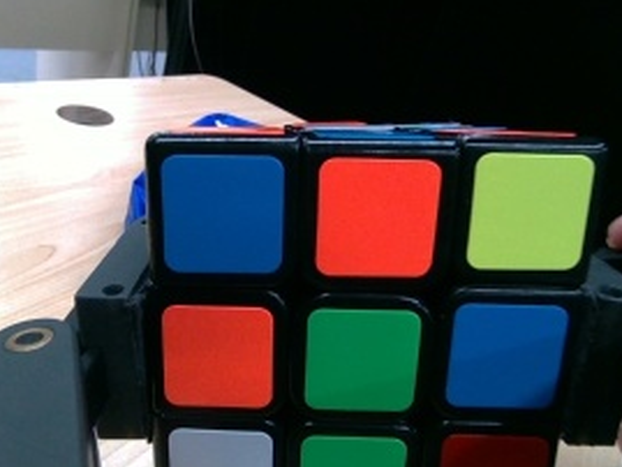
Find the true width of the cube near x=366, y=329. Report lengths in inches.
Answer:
0.7 inches
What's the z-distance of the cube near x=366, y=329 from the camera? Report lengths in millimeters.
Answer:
74 millimeters
